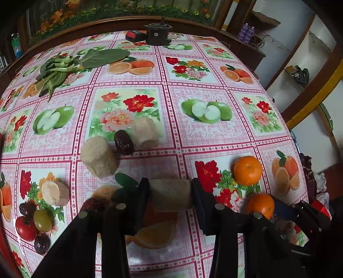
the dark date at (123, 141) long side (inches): 1
